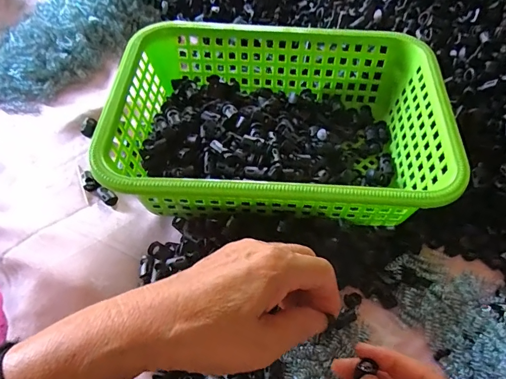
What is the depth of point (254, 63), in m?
0.34
